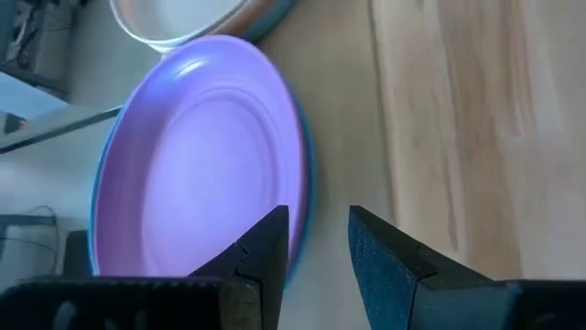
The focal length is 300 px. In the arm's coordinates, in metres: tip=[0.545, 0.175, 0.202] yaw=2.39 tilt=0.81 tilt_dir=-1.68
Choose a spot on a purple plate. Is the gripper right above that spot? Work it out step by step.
Purple plate: pixel (222, 106)
Where the gripper would land: (422, 236)
Error right in the picture ~ -0.079 m
Error up in the picture ~ 0.076 m
Picture right, in the arm's axes = (cos(yaw), sin(yaw)) = (cos(2.39), sin(2.39)) = (-0.731, 0.683)
Picture up, in the arm's axes = (-sin(yaw), cos(yaw)) = (-0.683, -0.731)
Move = error right * picture right + error up * picture up = -0.079 * (-0.731, 0.683) + 0.076 * (-0.683, -0.731) = (0.006, -0.110) m
Goal = tip + move = (0.545, 0.175) + (0.006, -0.110) = (0.551, 0.065) m
Distance to move = sqrt(0.006**2 + (-0.110)**2) = 0.110 m
Lined up (within 0.02 m)? 0.110 >= 0.02, so no
